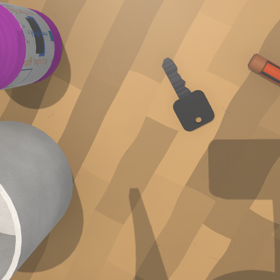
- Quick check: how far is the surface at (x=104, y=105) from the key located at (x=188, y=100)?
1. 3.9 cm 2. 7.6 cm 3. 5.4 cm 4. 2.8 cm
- 3
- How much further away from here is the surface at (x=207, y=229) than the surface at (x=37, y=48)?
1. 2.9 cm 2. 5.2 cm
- 2
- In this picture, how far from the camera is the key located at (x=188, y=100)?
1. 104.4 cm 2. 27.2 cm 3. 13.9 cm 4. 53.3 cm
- 2
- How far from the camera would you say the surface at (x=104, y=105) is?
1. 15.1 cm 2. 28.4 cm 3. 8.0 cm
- 2
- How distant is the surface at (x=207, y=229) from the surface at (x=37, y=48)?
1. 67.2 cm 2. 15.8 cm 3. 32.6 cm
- 2
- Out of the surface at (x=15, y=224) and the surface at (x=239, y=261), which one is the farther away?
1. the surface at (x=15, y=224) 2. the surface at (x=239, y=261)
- 2
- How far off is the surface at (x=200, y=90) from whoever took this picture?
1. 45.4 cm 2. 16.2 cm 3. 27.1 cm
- 3
